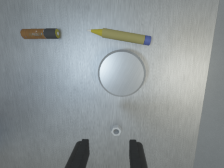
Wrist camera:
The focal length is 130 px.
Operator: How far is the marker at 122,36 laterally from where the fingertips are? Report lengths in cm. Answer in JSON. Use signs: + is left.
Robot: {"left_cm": -1.5}
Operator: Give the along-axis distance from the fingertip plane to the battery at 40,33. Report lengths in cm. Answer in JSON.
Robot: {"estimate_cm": 12.7}
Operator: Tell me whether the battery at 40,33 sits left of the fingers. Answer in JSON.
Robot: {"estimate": true}
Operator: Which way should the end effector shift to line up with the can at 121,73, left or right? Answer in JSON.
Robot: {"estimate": "right"}
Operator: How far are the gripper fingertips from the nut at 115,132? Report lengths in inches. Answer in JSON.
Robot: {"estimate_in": 5.8}
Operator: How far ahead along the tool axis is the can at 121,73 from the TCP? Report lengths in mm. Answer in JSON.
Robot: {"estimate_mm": 103}
